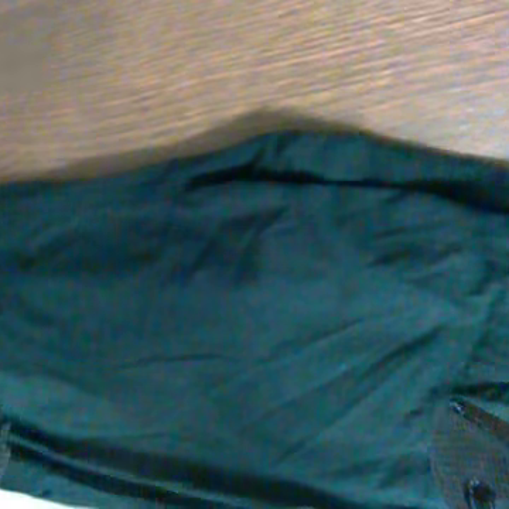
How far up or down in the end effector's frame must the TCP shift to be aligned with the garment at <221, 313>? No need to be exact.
Move the gripper 10 cm down.
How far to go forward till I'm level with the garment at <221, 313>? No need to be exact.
Something like 20 cm.
